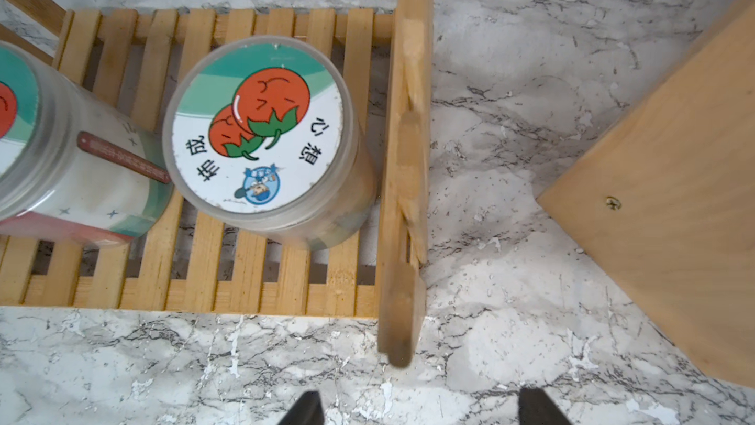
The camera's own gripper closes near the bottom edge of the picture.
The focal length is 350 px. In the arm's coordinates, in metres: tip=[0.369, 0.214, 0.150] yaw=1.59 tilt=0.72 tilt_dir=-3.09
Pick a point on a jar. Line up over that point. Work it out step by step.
Jar: at (28, 160)
Going straight down, the gripper lands at: (419, 355)
Error right in the picture: about -0.172 m
Error up in the picture: about 0.083 m
Picture right, in the arm's axes = (cos(yaw), sin(yaw)) = (cos(1.59), sin(1.59)) = (-0.019, 1.000)
Picture up, in the arm's axes = (-sin(yaw), cos(yaw)) = (-1.000, -0.019)
Move = error right * picture right + error up * picture up = -0.172 * (-0.019, 1.000) + 0.083 * (-1.000, -0.019) = (-0.080, -0.174) m
New position = tip + move = (0.369, 0.214) + (-0.080, -0.174) = (0.289, 0.040) m
Length of the move = sqrt((-0.080)^2 + (-0.174)^2) = 0.192 m
Lined up to begin with (within 0.02 m)? 0.192 >= 0.02, so no
